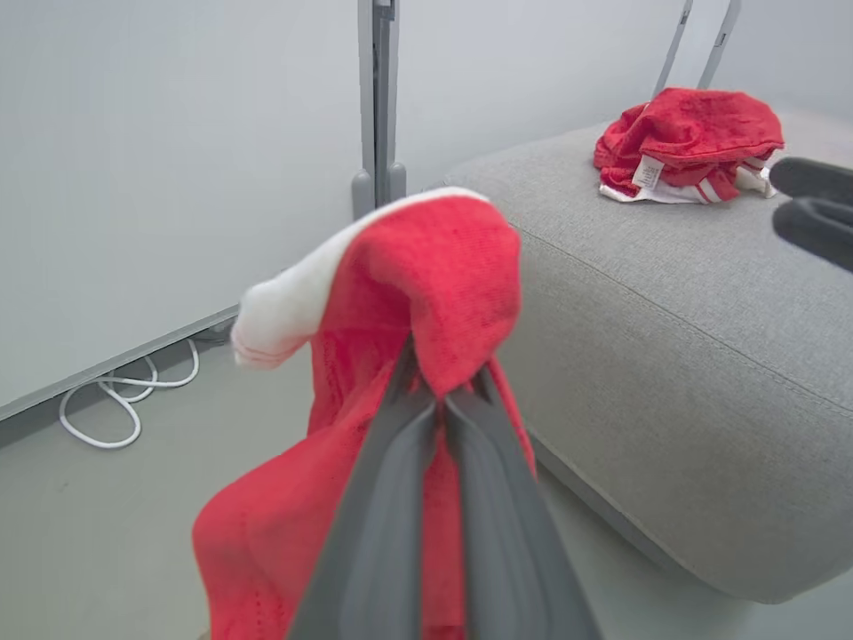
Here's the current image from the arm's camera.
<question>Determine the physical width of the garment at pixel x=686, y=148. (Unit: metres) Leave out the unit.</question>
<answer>0.108</answer>
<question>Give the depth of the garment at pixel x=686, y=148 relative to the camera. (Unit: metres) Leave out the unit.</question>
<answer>0.408</answer>
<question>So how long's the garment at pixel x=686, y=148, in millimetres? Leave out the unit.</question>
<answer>180</answer>
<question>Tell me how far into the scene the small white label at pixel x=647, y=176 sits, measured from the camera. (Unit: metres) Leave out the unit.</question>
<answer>0.445</answer>
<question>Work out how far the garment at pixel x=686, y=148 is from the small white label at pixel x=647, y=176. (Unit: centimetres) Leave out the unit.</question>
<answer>4.6</answer>
